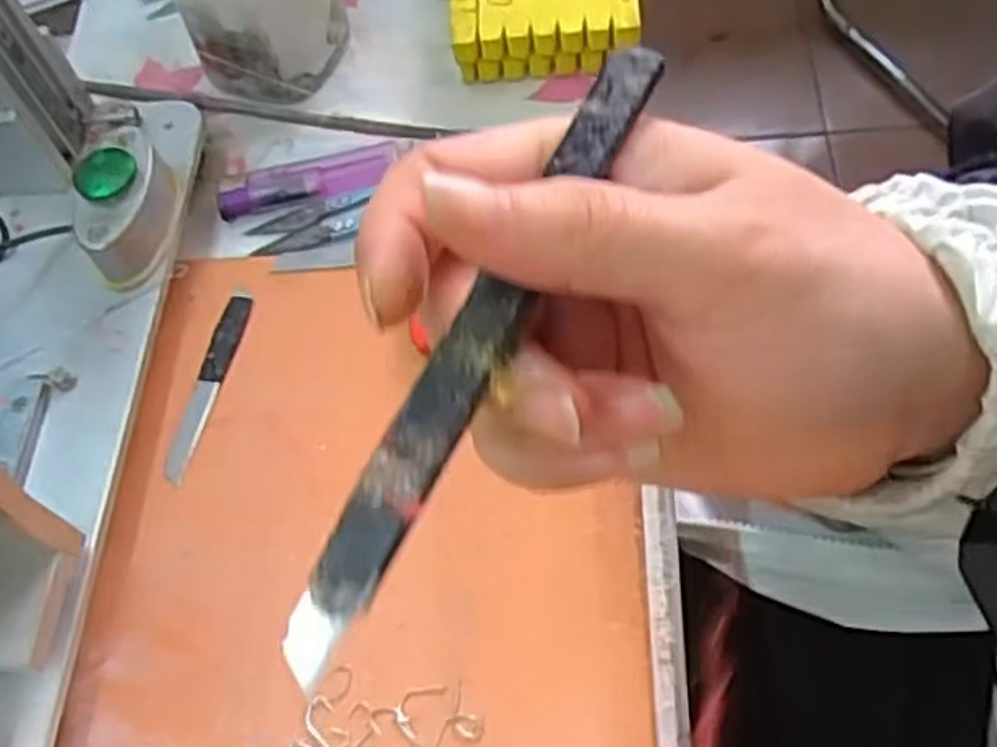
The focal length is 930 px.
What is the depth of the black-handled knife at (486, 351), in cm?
16.7
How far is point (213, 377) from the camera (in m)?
0.348
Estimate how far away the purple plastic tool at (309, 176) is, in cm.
38.6
